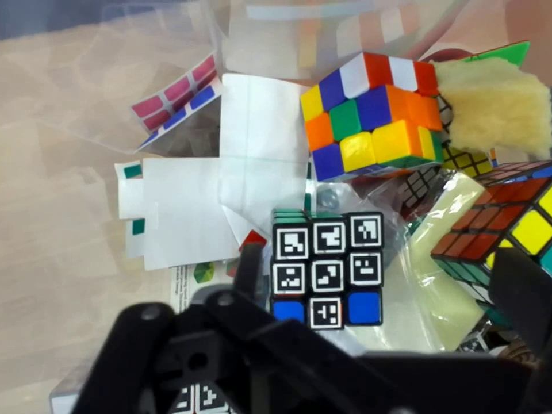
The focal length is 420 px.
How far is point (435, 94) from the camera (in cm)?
23.6
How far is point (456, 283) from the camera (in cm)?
23.7
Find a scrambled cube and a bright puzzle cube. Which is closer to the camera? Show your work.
Scrambled cube: at (512, 171), depth ≈ 25.5 cm
Bright puzzle cube: at (371, 107), depth ≈ 21.1 cm
Compare the depths: 21.1 < 25.5
Answer: bright puzzle cube
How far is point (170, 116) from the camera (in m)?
0.243
